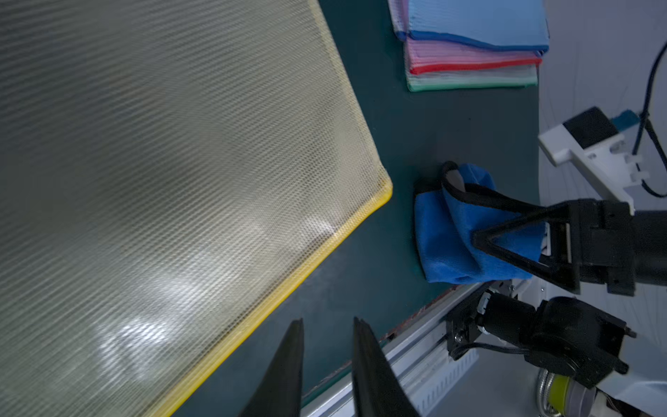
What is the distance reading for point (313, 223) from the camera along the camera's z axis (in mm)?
215

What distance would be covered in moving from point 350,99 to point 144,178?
0.17 meters

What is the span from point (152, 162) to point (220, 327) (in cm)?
12.0

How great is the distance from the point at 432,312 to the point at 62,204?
379mm

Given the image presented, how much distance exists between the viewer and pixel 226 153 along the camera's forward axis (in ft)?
0.56

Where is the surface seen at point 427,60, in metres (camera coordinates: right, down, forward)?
(0.105, -0.155, 0.262)

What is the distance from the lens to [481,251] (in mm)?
237

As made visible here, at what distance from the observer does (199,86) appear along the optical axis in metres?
0.16

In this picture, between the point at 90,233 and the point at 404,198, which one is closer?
the point at 90,233

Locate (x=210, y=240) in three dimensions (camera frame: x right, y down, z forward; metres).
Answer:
(-0.089, 0.021, 0.171)

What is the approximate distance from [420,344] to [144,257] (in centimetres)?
32.7

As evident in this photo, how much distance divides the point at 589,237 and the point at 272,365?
251 millimetres

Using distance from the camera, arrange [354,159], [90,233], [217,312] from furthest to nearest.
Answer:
[354,159] > [217,312] > [90,233]

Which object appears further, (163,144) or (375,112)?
(375,112)

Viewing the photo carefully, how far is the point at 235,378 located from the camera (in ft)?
0.63

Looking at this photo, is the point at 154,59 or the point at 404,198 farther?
the point at 404,198

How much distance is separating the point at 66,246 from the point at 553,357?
0.48m

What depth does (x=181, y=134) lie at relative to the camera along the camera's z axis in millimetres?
155

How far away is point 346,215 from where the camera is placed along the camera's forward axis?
234 millimetres

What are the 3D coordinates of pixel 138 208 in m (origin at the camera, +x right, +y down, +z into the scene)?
(-0.122, 0.000, 0.147)

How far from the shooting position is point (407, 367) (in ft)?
1.02

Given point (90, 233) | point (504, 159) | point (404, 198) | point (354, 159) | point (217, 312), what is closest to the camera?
point (90, 233)

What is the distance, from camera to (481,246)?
231 mm
